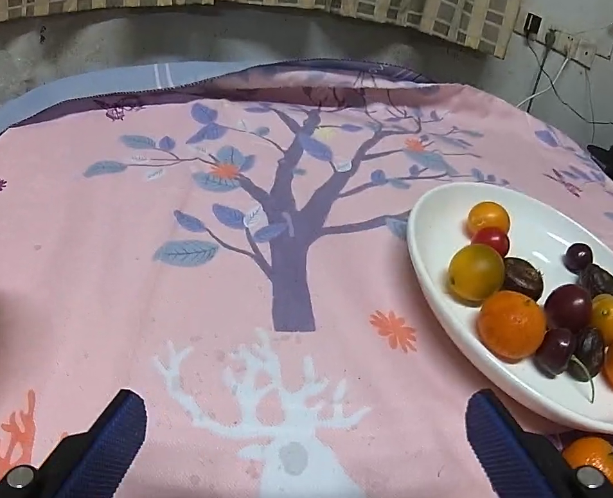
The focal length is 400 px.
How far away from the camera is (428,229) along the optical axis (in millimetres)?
287

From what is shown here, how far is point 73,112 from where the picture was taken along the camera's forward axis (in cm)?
39.2

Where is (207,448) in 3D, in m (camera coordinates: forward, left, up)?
(0.159, 0.045, -0.090)

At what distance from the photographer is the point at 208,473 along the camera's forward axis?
0.15 m

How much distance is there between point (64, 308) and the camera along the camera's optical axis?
19.9cm

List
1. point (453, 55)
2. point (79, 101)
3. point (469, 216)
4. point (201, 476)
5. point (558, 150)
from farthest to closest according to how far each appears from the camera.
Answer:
point (453, 55)
point (558, 150)
point (79, 101)
point (469, 216)
point (201, 476)

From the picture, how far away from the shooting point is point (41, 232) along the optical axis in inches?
9.55

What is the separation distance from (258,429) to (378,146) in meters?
0.34

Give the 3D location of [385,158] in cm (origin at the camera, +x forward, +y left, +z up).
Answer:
(41.5, -8.5, 9.9)

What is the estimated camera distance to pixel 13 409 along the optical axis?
0.479 feet

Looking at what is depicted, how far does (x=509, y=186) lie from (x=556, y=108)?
3.039ft

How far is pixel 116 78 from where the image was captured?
0.42 meters

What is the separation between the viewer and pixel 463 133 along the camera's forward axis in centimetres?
55.2

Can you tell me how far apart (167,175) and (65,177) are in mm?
95

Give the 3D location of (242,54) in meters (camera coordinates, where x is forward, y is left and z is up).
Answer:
(0.974, 0.171, 0.532)

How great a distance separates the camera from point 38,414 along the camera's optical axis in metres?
0.15

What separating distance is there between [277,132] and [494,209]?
9.28 inches

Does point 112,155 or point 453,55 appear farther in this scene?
point 453,55

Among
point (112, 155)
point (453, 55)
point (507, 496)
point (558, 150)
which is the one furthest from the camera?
point (453, 55)

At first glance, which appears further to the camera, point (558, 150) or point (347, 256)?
point (558, 150)

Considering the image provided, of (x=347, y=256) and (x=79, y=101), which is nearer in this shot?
(x=347, y=256)

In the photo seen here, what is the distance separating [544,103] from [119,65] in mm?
1285

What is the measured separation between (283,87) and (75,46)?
83.5cm
